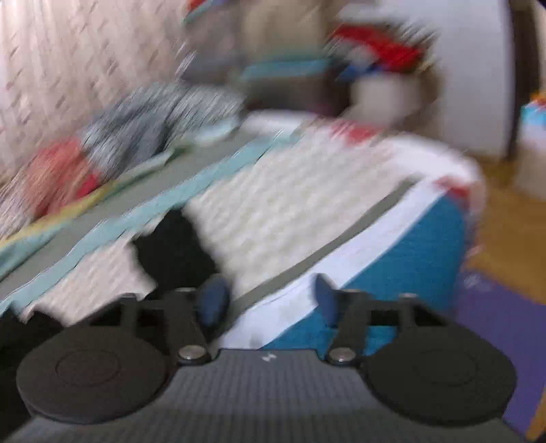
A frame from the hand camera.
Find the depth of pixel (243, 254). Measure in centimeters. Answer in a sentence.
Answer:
Looking through the camera, pixel (243, 254) is about 29.6 cm away.
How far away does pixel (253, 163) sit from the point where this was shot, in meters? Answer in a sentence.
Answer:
Pixel (253, 163) has a depth from the camera of 0.479 m.
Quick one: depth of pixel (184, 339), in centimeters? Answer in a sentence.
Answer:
The range from the camera to pixel (184, 339) is 6.2 cm.
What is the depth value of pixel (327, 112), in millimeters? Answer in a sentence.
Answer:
The distance from the camera to pixel (327, 112) is 594 mm.
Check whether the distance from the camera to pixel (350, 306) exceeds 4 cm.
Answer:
yes
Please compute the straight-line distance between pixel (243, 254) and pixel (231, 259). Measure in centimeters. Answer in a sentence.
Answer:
Pixel (243, 254) and pixel (231, 259) sit about 1.5 cm from each other.
